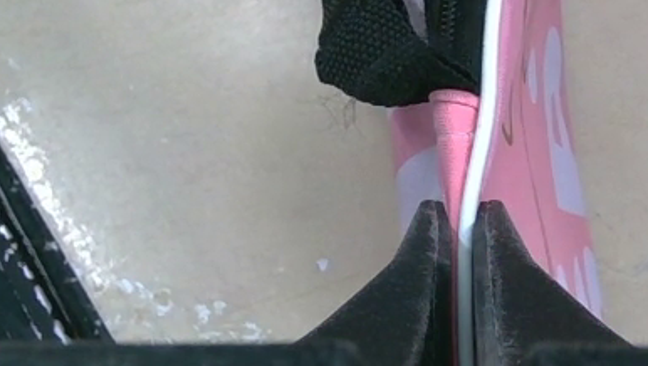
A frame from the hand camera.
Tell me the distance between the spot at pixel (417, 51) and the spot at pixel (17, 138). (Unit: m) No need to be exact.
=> 0.29
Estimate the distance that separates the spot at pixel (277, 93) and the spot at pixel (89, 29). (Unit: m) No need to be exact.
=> 0.10
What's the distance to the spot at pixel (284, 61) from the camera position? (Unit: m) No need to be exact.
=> 0.38
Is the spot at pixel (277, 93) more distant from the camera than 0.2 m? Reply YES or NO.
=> YES
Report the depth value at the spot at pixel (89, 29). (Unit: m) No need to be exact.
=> 0.38
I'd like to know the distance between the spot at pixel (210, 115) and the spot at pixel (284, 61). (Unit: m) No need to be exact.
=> 0.04
